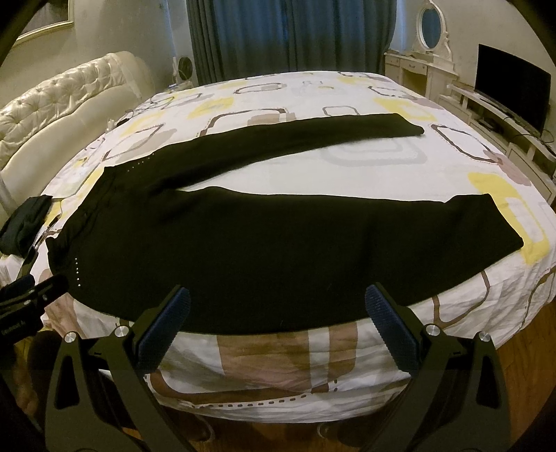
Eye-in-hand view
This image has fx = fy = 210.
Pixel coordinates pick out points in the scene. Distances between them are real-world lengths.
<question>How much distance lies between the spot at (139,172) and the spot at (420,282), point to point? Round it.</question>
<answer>About 55cm.</answer>
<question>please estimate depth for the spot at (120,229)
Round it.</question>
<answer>Roughly 27cm.</answer>
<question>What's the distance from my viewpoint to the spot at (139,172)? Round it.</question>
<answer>40cm or so.</answer>
